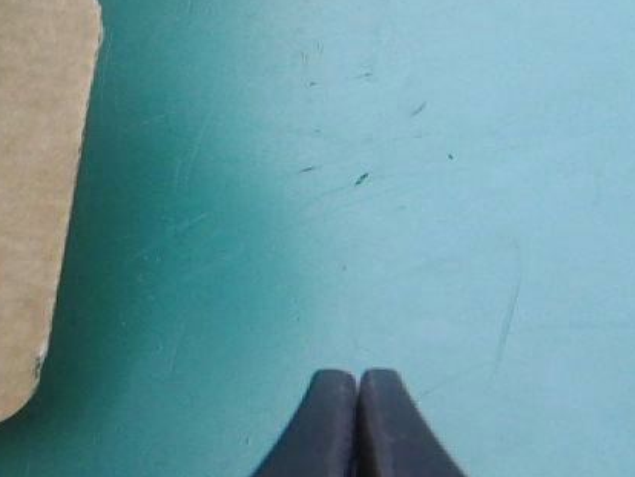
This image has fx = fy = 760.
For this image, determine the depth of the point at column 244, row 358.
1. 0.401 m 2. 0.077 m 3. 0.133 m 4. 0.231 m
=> 4
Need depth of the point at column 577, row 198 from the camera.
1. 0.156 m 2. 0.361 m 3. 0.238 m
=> 3
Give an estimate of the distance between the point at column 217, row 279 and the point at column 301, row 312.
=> 0.029 m
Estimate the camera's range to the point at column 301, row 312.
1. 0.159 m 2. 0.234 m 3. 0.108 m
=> 2
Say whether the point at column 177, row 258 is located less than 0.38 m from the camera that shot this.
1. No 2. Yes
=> 2
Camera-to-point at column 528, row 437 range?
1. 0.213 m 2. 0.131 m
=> 1
